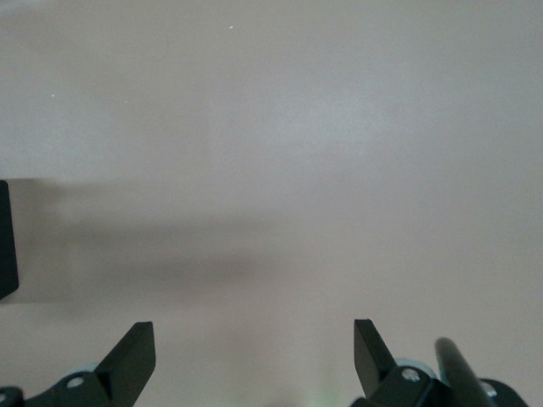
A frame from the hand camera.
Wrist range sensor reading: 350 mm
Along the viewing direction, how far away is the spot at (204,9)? Its depth is about 61.6 centimetres.
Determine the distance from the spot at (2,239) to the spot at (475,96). Roughly 92.0 centimetres in a straight line.
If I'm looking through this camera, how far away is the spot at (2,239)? Around 63.0 centimetres.
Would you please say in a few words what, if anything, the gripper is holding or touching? Nothing that can be seen
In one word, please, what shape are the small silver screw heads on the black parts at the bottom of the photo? Round
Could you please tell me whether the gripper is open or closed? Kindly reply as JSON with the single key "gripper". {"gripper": "open"}
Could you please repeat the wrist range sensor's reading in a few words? 350 mm
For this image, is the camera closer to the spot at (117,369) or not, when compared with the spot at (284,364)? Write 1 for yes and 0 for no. 1
